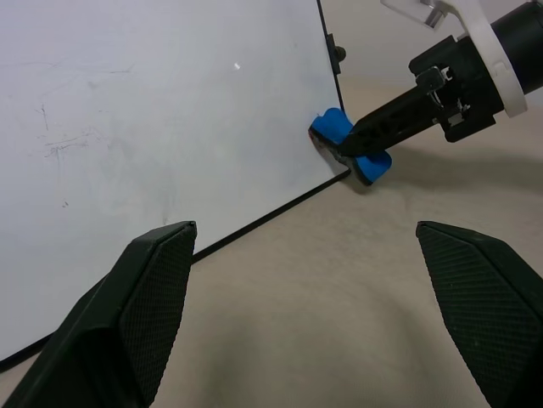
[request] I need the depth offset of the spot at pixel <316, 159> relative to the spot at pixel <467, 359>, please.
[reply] ~18.7 cm.
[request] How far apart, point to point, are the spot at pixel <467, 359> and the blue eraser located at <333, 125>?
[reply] ~20.6 cm.
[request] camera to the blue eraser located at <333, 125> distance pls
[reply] ~25.9 cm.
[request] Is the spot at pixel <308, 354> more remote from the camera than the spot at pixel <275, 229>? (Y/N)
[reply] N.
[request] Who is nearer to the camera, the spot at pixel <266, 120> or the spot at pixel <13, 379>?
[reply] The spot at pixel <13, 379>.
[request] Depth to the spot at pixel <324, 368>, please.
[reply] ~13.7 cm.
